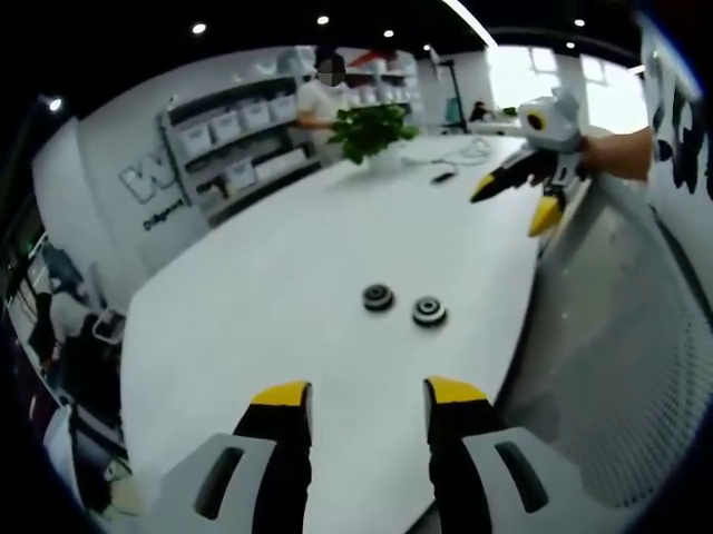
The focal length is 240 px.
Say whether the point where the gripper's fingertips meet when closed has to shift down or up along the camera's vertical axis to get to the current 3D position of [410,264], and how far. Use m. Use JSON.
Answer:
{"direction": "up", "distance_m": 0.075}

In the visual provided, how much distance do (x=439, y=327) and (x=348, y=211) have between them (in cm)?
46.6

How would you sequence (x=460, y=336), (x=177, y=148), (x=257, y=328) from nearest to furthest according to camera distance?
(x=460, y=336), (x=257, y=328), (x=177, y=148)

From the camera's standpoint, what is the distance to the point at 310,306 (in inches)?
14.49

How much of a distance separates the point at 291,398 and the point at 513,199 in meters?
0.634

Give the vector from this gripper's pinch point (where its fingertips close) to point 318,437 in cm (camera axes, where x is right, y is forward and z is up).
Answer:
(-5.0, 8.3, -10.9)

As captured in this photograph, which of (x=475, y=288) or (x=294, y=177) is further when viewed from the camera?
(x=294, y=177)

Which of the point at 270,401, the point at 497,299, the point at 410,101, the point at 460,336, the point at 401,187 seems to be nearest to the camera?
the point at 270,401

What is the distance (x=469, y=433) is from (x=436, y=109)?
5.500 metres

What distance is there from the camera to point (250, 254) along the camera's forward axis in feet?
1.954

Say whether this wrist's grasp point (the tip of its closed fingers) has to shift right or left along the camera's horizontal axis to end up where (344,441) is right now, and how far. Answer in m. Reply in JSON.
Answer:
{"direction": "left", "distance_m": 0.022}

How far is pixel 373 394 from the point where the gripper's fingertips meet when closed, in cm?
13.3

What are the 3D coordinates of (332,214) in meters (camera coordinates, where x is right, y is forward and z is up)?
(-0.090, 0.669, 0.174)

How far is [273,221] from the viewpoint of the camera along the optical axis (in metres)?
0.764

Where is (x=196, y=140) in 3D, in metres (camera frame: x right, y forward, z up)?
(-1.460, 1.444, 1.168)

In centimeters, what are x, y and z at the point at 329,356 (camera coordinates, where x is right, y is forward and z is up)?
(-4.3, 28.3, -10.3)

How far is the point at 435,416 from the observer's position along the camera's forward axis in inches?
2.98

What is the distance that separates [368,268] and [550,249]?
0.310 meters

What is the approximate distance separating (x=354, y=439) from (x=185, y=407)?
0.268 metres

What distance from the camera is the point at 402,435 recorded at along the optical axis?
185 millimetres

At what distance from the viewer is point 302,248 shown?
53.5cm

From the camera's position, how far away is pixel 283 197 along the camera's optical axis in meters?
1.030

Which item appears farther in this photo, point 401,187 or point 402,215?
point 401,187

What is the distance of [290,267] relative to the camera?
0.480 m

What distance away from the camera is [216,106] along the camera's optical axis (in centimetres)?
170.2

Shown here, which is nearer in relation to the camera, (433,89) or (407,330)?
(407,330)

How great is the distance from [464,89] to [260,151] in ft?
14.182
